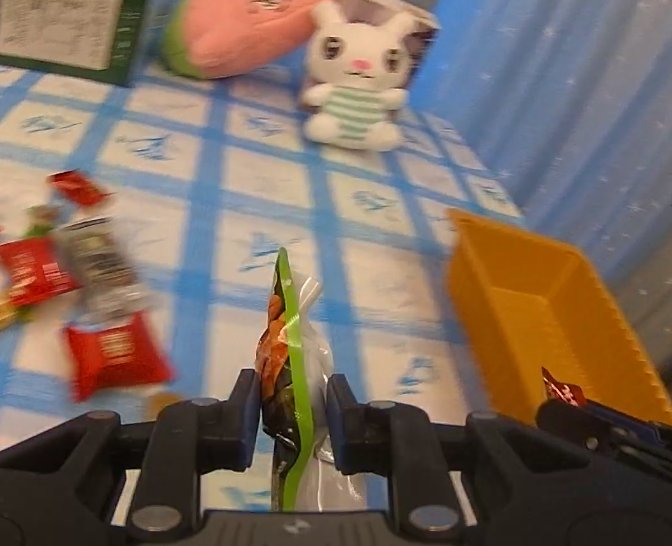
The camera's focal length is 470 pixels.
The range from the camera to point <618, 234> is forty inches.
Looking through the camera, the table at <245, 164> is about nineteen inches away.
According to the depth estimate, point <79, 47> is eighteen inches from the camera.
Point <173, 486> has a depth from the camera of three inches.
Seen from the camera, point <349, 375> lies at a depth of thirteen inches.
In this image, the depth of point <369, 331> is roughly fifteen inches.
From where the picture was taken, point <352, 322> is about fifteen inches away.
